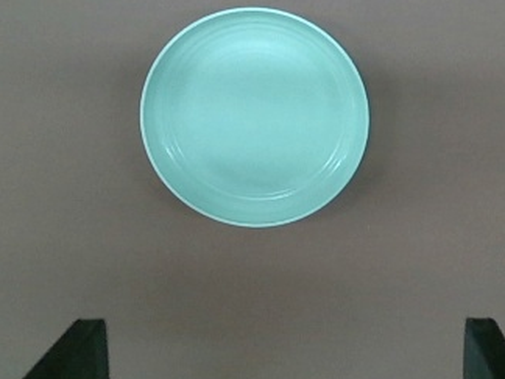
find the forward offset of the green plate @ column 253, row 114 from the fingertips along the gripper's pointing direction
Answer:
Roughly 38.2 cm
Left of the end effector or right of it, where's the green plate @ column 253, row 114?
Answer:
Left
